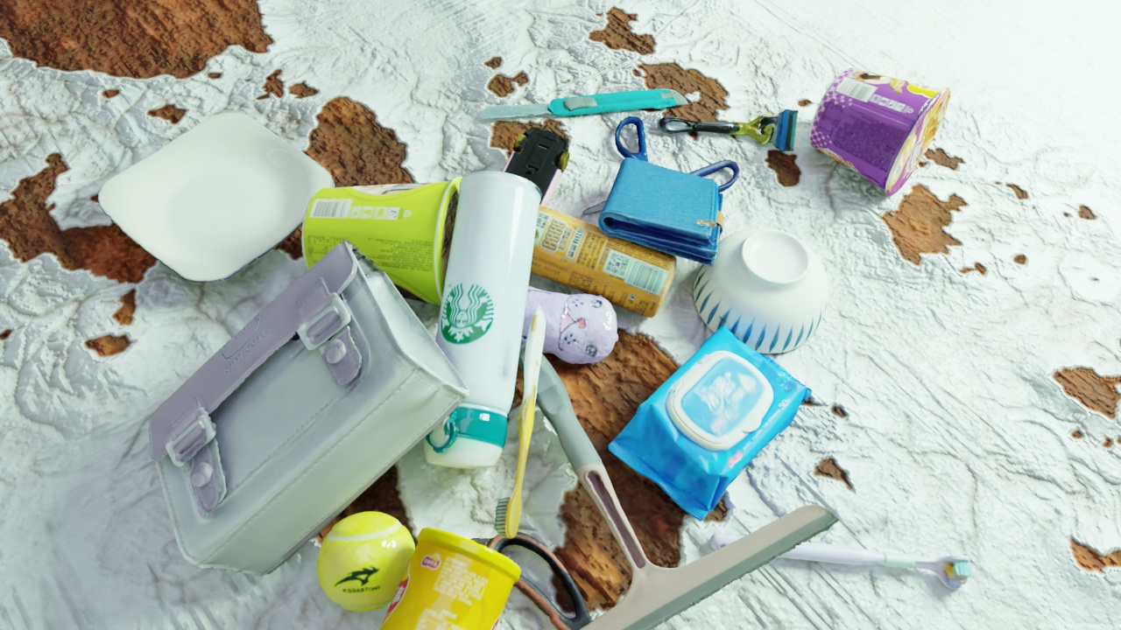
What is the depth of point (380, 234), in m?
0.621
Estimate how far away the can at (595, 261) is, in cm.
69.6
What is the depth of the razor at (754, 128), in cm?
83.4
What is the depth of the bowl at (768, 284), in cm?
69.9
